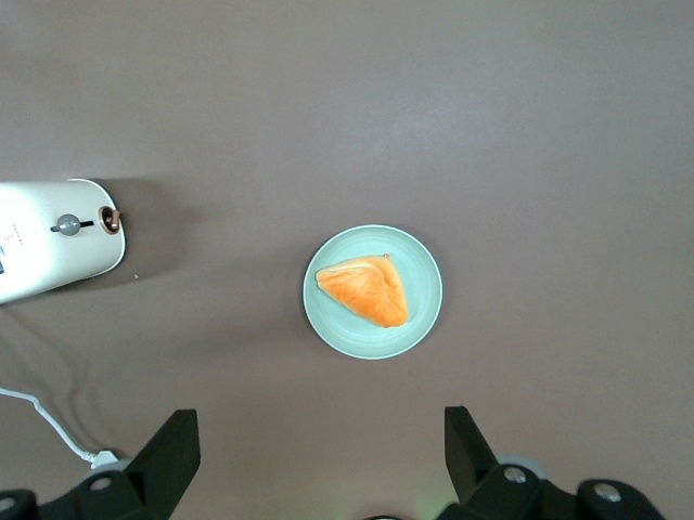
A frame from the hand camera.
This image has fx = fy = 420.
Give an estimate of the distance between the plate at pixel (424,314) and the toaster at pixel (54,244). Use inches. 18.7
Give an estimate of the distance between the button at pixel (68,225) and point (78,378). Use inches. 12.3
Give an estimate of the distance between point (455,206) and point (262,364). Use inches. 14.8
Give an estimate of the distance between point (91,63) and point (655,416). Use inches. 39.1
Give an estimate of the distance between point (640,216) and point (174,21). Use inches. 27.9
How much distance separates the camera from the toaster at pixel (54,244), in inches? 18.2
